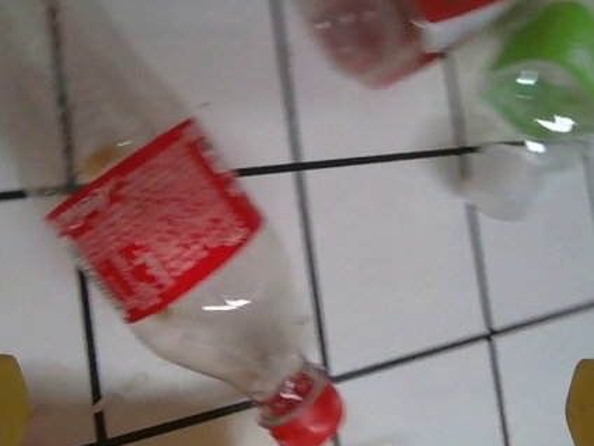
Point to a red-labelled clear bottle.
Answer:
(153, 240)

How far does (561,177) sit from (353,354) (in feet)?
0.563

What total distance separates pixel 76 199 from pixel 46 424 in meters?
0.097

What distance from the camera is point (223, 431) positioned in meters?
0.239

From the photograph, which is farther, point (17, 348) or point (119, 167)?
point (17, 348)

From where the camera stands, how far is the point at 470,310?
0.298 meters

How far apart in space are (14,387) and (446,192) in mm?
242

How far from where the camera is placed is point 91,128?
22.1cm

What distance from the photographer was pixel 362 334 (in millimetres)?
270

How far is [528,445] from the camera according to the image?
0.311m

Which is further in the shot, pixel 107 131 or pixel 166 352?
pixel 107 131

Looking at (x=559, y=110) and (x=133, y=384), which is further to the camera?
(x=559, y=110)

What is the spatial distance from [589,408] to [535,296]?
24.3cm

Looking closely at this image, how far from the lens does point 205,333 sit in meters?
0.192

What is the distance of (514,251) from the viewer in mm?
313

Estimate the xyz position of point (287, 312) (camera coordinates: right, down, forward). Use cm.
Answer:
(-0.4, 4.0, 25.3)

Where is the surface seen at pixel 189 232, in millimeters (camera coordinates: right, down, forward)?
(-34, 3, 174)

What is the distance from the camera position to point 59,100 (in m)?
0.216
